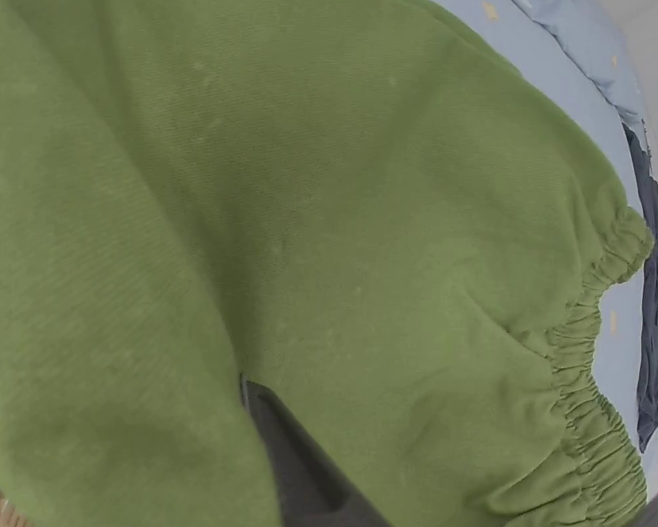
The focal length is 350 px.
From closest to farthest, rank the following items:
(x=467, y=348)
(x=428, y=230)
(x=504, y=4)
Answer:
(x=428, y=230) → (x=467, y=348) → (x=504, y=4)

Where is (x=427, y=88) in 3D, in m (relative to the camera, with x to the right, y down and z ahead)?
(0.037, -0.058, 0.112)

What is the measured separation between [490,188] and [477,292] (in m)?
0.045

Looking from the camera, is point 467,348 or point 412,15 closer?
point 412,15

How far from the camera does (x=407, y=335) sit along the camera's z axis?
5.66 inches

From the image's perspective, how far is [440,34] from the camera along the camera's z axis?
0.108 meters

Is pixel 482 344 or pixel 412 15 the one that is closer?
pixel 412 15

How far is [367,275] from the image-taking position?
5.03 inches

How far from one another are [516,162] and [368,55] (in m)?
0.070

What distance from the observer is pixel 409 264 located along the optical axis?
0.135m

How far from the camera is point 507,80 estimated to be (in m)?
0.118

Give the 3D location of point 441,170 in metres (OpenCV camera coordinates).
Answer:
(0.043, -0.032, 0.127)

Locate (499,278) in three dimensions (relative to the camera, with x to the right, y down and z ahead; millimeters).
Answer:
(74, 8, 150)

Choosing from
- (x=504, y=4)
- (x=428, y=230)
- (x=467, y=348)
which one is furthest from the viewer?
(x=504, y=4)

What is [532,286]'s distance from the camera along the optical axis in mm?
161

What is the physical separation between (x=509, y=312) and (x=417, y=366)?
49 millimetres

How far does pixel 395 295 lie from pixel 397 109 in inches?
2.64

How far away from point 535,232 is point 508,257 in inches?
0.59

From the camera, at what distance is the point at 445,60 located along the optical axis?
0.110m

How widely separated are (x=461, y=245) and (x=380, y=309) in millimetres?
42

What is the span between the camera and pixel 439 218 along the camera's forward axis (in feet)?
0.443

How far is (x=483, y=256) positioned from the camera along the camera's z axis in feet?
0.479
